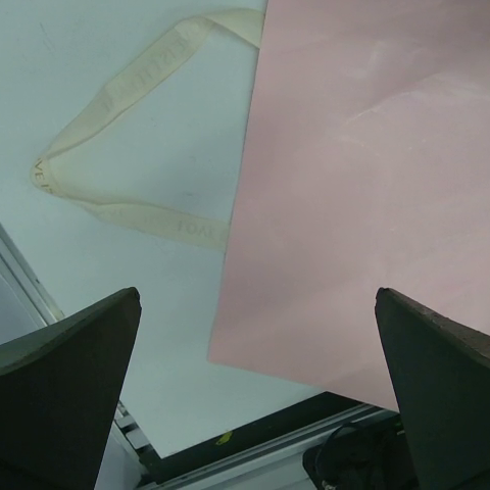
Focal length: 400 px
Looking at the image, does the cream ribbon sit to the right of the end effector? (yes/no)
No.
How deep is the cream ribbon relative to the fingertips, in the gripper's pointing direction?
Approximately 23.8 cm.
